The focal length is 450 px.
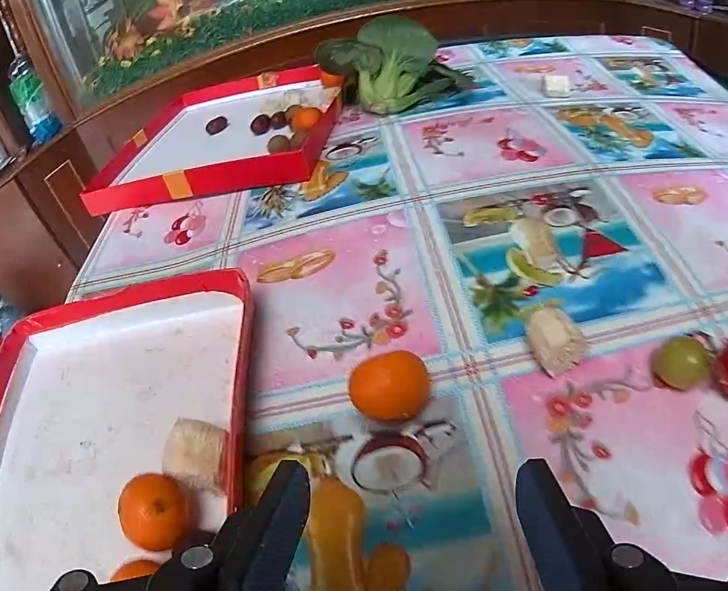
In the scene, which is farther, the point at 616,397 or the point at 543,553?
the point at 616,397

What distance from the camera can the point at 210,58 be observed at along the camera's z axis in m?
1.10

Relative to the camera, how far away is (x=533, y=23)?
1.12 meters

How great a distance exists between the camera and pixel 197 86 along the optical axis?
3.772 ft

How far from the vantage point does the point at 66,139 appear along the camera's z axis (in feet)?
3.70

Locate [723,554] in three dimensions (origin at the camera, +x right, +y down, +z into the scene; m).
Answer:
(0.145, 0.102, 0.115)

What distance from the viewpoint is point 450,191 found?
318 millimetres

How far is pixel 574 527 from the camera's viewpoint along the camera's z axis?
73mm

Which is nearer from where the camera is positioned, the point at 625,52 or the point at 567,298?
the point at 567,298

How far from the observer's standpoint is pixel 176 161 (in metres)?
0.46

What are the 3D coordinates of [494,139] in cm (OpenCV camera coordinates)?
(11.0, -14.0, 36.6)

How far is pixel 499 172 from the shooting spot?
0.33m

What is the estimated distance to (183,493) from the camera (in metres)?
0.18

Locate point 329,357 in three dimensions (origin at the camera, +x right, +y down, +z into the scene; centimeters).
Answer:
(-1.9, 3.2, 23.7)

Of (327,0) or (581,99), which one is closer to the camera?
(581,99)

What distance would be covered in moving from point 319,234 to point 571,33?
4.401 ft

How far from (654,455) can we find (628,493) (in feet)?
0.08

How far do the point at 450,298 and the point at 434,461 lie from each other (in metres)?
0.10

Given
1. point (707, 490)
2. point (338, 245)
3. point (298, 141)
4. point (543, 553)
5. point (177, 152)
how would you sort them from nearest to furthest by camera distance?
point (543, 553)
point (707, 490)
point (338, 245)
point (298, 141)
point (177, 152)

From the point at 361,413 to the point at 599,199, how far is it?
0.736 ft

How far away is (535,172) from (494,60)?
0.30 meters

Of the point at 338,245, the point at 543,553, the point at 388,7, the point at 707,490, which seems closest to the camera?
the point at 543,553

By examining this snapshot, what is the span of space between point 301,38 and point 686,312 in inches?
47.91
